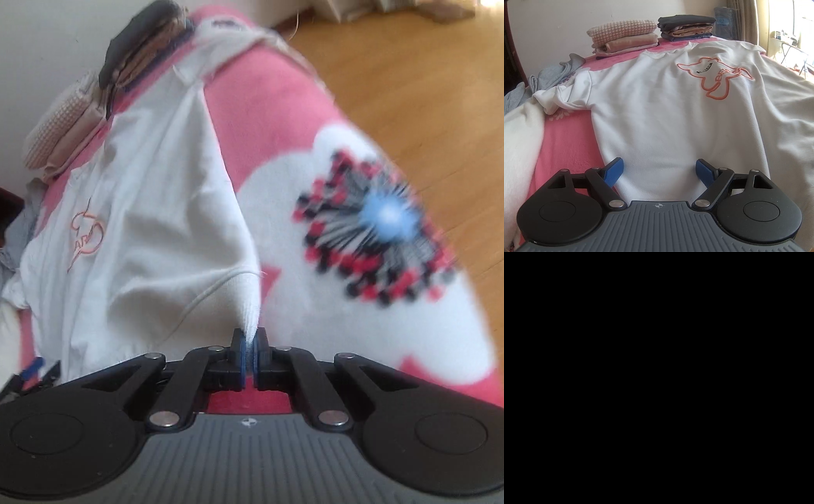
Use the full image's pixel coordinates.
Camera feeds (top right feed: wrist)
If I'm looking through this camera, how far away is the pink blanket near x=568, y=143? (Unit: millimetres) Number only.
189

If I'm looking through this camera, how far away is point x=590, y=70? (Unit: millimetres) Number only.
443

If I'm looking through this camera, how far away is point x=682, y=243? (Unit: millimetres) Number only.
40

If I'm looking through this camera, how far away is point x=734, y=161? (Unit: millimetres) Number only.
139

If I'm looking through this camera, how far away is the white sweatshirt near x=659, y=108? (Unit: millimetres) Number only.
224

